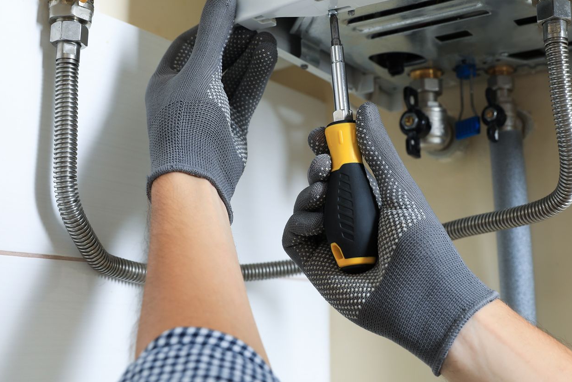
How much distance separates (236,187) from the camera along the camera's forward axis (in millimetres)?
828

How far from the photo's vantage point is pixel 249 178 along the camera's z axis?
2.77 ft

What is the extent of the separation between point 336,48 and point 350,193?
0.54 feet

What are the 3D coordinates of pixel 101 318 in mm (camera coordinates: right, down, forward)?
(-177, 123, 677)

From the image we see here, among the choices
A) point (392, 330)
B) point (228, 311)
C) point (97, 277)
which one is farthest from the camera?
point (97, 277)

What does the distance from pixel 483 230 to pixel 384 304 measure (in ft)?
0.65

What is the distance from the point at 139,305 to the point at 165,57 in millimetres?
256

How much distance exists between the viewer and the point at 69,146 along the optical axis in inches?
24.5

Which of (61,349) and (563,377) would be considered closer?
(563,377)

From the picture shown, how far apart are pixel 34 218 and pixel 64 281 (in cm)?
6

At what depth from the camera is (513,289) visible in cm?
75

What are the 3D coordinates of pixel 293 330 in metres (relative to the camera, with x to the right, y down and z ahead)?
(0.01, 0.18, 0.87)

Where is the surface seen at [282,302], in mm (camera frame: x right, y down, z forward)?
(-3, 140, 861)

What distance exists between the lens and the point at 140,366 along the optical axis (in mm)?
397

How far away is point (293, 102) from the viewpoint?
93cm

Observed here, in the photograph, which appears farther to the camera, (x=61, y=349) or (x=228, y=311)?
(x=61, y=349)

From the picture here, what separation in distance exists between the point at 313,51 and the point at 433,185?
0.25m

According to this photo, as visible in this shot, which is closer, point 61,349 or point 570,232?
point 61,349

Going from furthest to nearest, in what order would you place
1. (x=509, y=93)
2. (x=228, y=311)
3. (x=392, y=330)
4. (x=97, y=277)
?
(x=509, y=93)
(x=97, y=277)
(x=392, y=330)
(x=228, y=311)

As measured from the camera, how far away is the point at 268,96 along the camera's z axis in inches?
34.8

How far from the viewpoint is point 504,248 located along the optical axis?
77cm

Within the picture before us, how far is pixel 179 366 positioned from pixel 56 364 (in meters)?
0.30

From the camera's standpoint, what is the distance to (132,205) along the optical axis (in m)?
0.72
